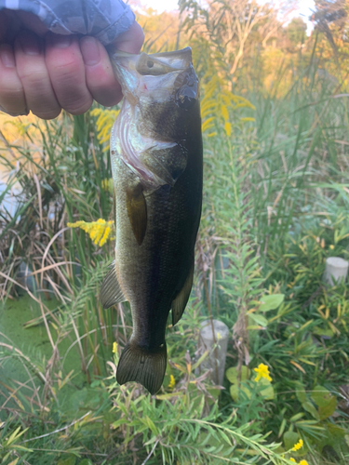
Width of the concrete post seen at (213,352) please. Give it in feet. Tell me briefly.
The concrete post seen at (213,352) is roughly 0.3 feet across.
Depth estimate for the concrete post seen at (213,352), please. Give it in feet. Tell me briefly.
The estimated depth of the concrete post seen at (213,352) from the camera is 4.3 feet.
